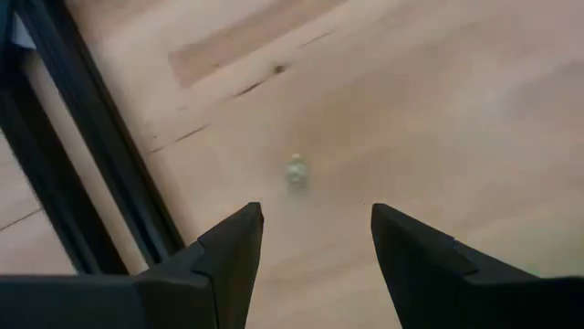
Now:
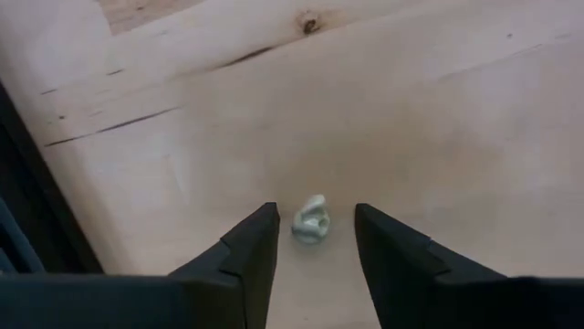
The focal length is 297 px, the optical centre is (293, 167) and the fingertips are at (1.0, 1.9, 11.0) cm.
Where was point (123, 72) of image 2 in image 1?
[186, 107]
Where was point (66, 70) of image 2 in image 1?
[157, 111]
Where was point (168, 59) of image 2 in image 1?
[208, 97]
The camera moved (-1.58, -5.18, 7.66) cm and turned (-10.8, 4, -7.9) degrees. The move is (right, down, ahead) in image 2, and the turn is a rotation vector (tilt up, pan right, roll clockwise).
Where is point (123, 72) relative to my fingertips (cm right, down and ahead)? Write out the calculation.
Same point in image 1: (186, 107)
Lens distortion: small
Without the rotation = (186, 107) rotated by (10.8, -4, 7.9) degrees = (168, 26)
Parallax in y = 26 − 72 = -46 px
Pixels from centre = 26 − 167 = -141 px
Depth = (focal length × move down − pixels from centre × move ahead) ÷ parallax = (297 × (-5.18) − (-141) × 7.66) ÷ (-46) = (-1538.46 − (-1080.06)) ÷ (-46) = -458.4 ÷ (-46) = 10.0 cm
Right of the camera = (x − centre x) × depth ÷ focal length = (123 − 293) × 10.0 ÷ 297 = -5.7 cm
Down from the camera = (y − centre y) × depth ÷ focal length = (72 − 167) × 10.0 ÷ 297 = -3.2 cm
From the fingertips = (right, down, depth) − fingertips = (-5.7, -3.2, 10.0) − (1.0, 1.9, 11.0) = (-6.7, -5.1, -1.0) cm
Is that point where the fingertips would close? no
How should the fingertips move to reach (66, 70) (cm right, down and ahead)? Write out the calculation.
Same point in image 1: (157, 111)
Lens distortion: small
Without the rotation = (157, 111) rotated by (10.8, -4, 7.9) degrees = (135, 25)
Parallax in x = 135 − 66 = 69 px
Pixels from centre = 135 − 293 = -158 px
Depth = (focal length × move right − pixels from centre × move ahead) ÷ parallax = (297 × (-1.58) − (-158) × 7.66) ÷ 69 = (-469.26 − (-1210.28)) ÷ 69 = 741.02 ÷ 69 = 10.7 cm
Right of the camera = (x − centre x) × depth ÷ focal length = (66 − 293) × 10.7 ÷ 297 = -8.2 cm
Down from the camera = (y − centre y) × depth ÷ focal length = (70 − 167) × 10.7 ÷ 297 = -3.5 cm
From the fingertips = (right, down, depth) − fingertips = (-8.2, -3.5, 10.7) − (1.0, 1.9, 11.0) = (-9.2, -5.4, -0.3) cm
Is that point where the fingertips would close? no
